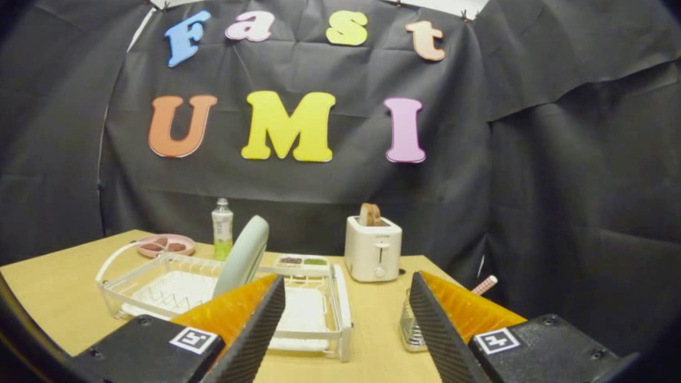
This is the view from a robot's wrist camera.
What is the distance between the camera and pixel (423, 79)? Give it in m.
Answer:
approximately 0.975 m
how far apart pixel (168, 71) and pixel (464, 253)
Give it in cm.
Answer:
approximately 161.3 cm
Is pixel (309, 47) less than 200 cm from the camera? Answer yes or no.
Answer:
yes
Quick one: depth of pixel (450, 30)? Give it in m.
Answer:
approximately 0.968 m
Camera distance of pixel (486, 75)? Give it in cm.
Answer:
approximately 94.4 cm
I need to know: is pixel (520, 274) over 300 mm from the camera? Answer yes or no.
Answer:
yes
